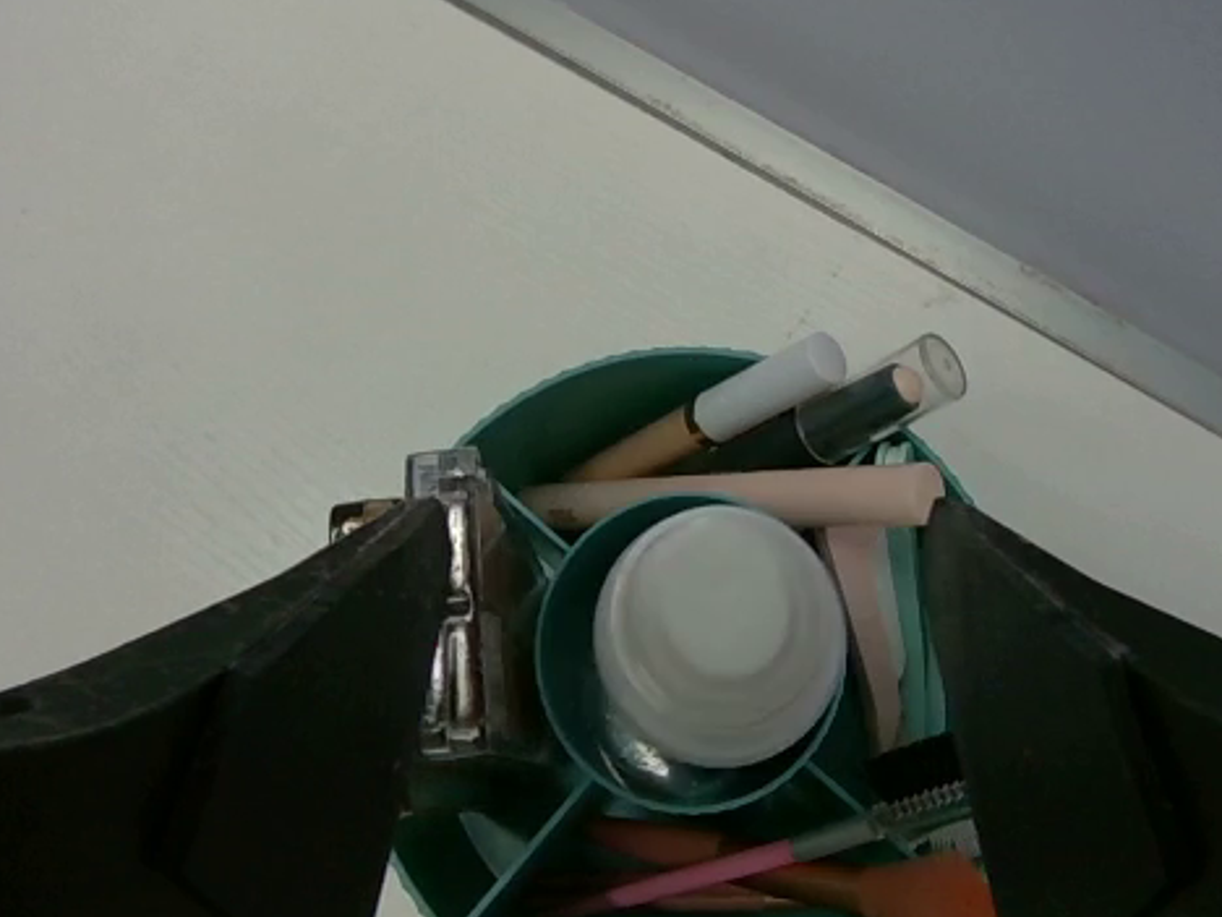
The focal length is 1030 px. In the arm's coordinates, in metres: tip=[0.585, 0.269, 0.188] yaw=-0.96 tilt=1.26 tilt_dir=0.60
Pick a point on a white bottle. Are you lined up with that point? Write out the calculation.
White bottle: pixel (716, 630)
Going straight down, the gripper lands at: (678, 593)
Error right in the picture ≈ 0.008 m
Error up in the picture ≈ -0.007 m
Picture right, in the arm's axes = (cos(yaw), sin(yaw)) = (cos(-0.96), sin(-0.96)) = (0.574, -0.819)
Picture up, in the arm's axes = (-sin(yaw), cos(yaw)) = (0.819, 0.574)
Move = error right · picture right + error up · picture up = 0.008 · (0.574, -0.819) + (-0.007) · (0.819, 0.574) = (-0.001, -0.011) m
New position = tip + move = (0.585, 0.269) + (-0.001, -0.011) = (0.584, 0.258) m
Length of the move = √((-0.001)² + (-0.011)²) = 0.011 m
Lined up (within 0.02 m)? 0.011 < 0.02, so yes
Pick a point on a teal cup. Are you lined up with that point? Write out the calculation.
Teal cup: pixel (638, 395)
Going straight down, the gripper lands at: (678, 593)
Error right in the picture ≈ -0.010 m
Error up in the picture ≈ 0.061 m
Picture right, in the arm's axes = (cos(yaw), sin(yaw)) = (cos(-0.96), sin(-0.96)) = (0.574, -0.819)
Picture up, in the arm's axes = (-sin(yaw), cos(yaw)) = (0.819, 0.574)
Move = error right · picture right + error up · picture up = -0.010 · (0.574, -0.819) + 0.061 · (0.819, 0.574) = (0.044, 0.043) m
New position = tip + move = (0.585, 0.269) + (0.044, 0.043) = (0.629, 0.312) m
Length of the move = √(0.044² + 0.043²) = 0.062 m
Lined up (within 0.02 m)? 0.062 ≥ 0.02, so no
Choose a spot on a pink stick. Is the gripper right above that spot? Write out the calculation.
Pink stick: pixel (690, 879)
Going straight down, the gripper lands at: (678, 593)
Error right in the picture ≈ 0.003 m
Error up in the picture ≈ -0.051 m
Picture right, in the arm's axes = (cos(yaw), sin(yaw)) = (cos(-0.96), sin(-0.96)) = (0.574, -0.819)
Picture up, in the arm's axes = (-sin(yaw), cos(yaw)) = (0.819, 0.574)
Move = error right · picture right + error up · picture up = 0.003 · (0.574, -0.819) + (-0.051) · (0.819, 0.574) = (-0.040, -0.032) m
New position = tip + move = (0.585, 0.269) + (-0.040, -0.032) = (0.545, 0.237) m
Length of the move = √((-0.040)² + (-0.032)²) = 0.051 m
Lined up (within 0.02 m)? 0.051 ≥ 0.02, so no
